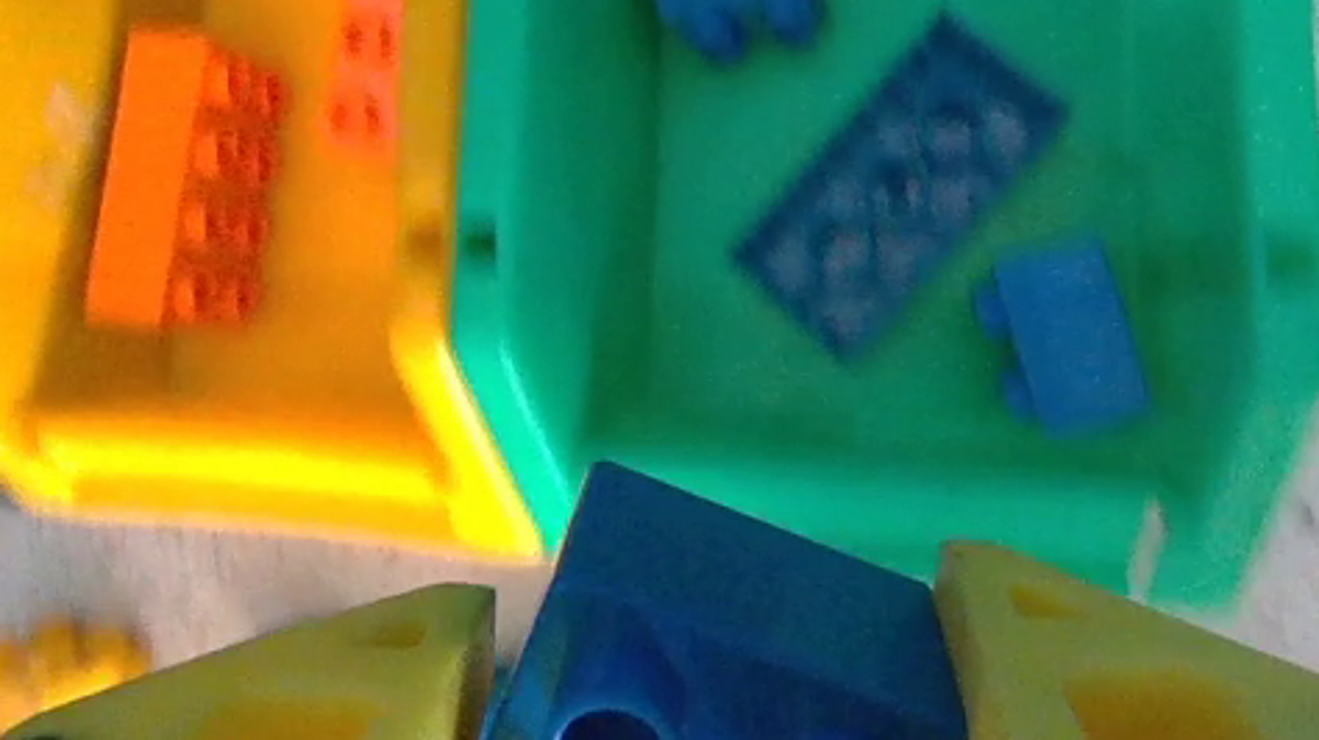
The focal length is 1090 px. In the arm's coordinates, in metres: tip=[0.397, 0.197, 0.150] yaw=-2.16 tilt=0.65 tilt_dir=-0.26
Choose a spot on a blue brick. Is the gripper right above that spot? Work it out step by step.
Blue brick: pixel (722, 624)
Going straight down, the gripper lands at: (699, 621)
Error right in the image ≈ 0.006 m
Error up in the image ≈ 0.004 m
Image right, in the arm's axes = (cos(yaw), sin(yaw)) = (cos(-2.16), sin(-2.16)) = (-0.556, -0.831)
Image up, in the arm's axes = (-sin(yaw), cos(yaw)) = (0.831, -0.556)
Move = error right × image right + error up × image up = 0.006 × (-0.556, -0.831) + 0.004 × (0.831, -0.556) = (0.000, -0.007) m
Goal = tip + move = (0.397, 0.197) + (0.000, -0.007) = (0.397, 0.190) m
Distance to move = √(0.000² + (-0.007)²) = 0.007 m
Lined up (within 0.02 m)? 0.007 < 0.02, so yes
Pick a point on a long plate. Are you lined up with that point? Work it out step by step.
Long plate: pixel (900, 185)
Going straight down, the gripper lands at: (699, 621)
Error right in the image ≈ 0.012 m
Error up in the image ≈ 0.057 m
Image right, in the arm's axes = (cos(yaw), sin(yaw)) = (cos(-2.16), sin(-2.16)) = (-0.556, -0.831)
Image up, in the arm's axes = (-sin(yaw), cos(yaw)) = (0.831, -0.556)
Move = error right × image right + error up × image up = 0.012 × (-0.556, -0.831) + 0.057 × (0.831, -0.556) = (0.041, -0.042) m
Goal = tip + move = (0.397, 0.197) + (0.041, -0.042) = (0.438, 0.155) m
Distance to move = √(0.041² + (-0.042)²) = 0.059 m
Lined up (within 0.02 m)? 0.059 ≥ 0.02, so no
